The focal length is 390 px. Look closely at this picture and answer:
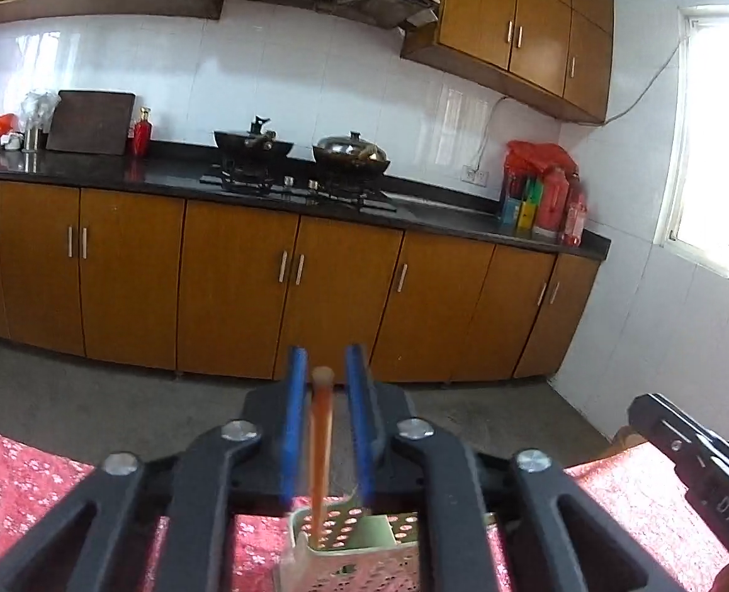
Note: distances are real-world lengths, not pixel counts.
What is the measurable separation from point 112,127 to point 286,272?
3.532ft

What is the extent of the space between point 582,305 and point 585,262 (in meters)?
0.25

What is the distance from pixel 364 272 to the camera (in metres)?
1.41

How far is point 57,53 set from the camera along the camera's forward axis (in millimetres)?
1132

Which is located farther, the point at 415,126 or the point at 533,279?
the point at 415,126

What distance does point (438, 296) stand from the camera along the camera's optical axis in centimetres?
154.6

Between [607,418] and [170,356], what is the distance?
80.96 inches

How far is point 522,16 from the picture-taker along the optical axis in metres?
1.35

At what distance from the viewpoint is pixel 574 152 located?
6.466 ft

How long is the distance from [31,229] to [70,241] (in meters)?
0.18

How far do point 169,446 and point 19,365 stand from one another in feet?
2.49

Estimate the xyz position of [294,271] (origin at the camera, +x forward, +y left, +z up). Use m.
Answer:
(1.329, 0.243, 0.085)

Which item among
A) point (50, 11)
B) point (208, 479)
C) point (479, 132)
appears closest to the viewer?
point (208, 479)

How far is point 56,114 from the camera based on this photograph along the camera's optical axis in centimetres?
121.0

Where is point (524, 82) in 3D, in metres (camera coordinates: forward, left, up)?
(1.518, -0.788, 0.980)

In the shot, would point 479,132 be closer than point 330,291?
No

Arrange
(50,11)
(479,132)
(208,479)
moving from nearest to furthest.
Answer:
(208,479)
(50,11)
(479,132)

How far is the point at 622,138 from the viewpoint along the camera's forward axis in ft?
5.30

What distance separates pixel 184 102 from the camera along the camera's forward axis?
1.45m

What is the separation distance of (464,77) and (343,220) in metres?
1.16

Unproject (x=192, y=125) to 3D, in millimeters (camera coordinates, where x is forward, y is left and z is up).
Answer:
(1508, 774, 770)

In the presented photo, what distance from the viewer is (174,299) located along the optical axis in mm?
1243

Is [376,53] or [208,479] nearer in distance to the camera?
[208,479]
